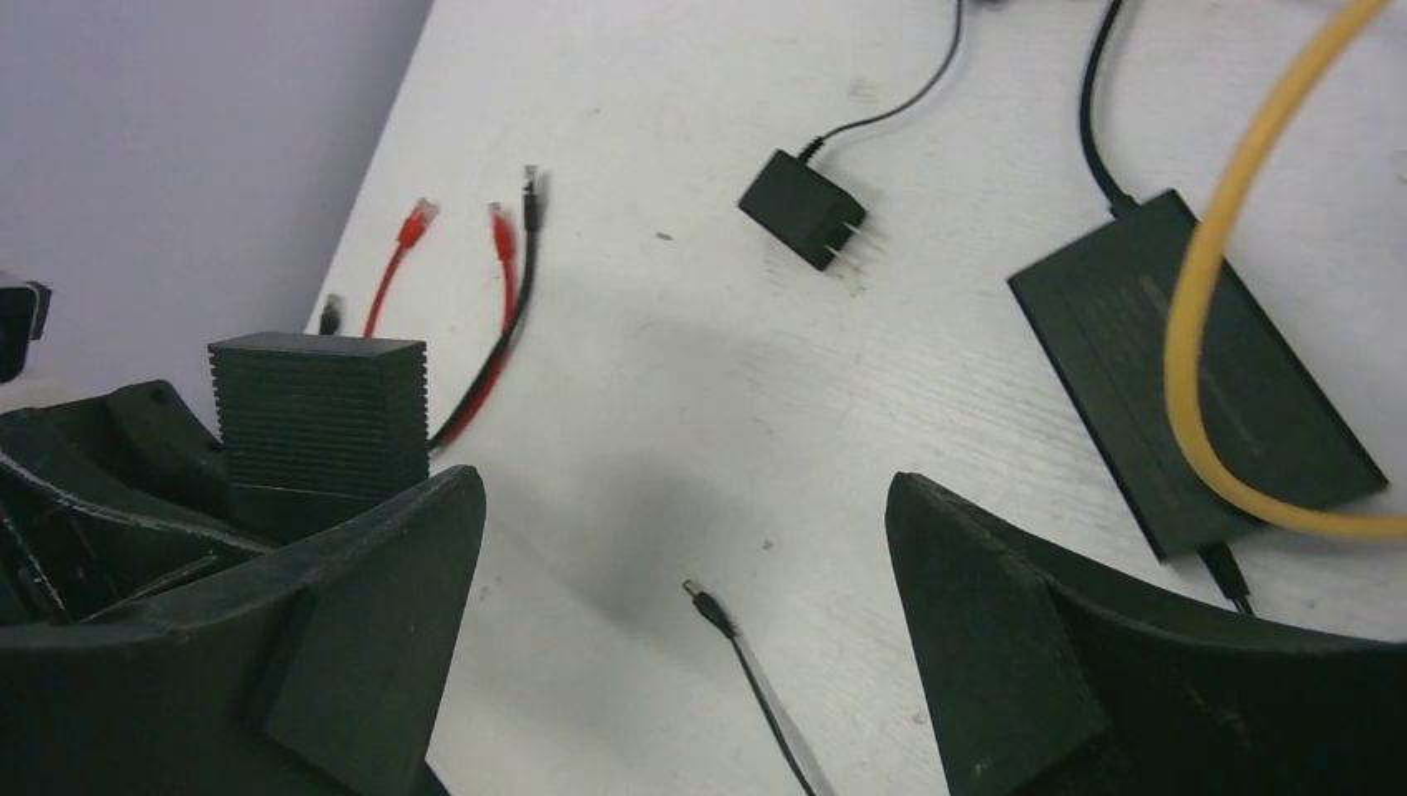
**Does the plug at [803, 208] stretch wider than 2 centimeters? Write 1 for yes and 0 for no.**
1

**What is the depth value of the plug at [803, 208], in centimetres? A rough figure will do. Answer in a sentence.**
Measured from the camera, the plug at [803, 208] is 32 centimeters away.

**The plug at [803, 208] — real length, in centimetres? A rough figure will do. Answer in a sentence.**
The overall length of the plug at [803, 208] works out to 5 centimeters.

